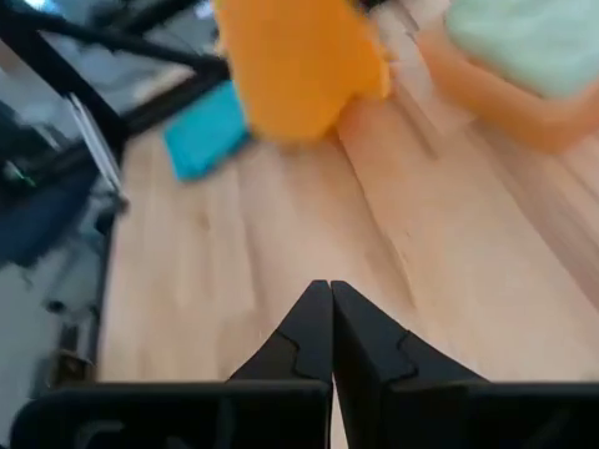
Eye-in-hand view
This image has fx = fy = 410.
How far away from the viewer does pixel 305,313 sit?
3.3 in
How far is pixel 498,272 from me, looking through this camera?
12.4 in
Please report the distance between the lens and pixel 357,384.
3.1 in
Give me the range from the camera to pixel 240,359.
14.5 in
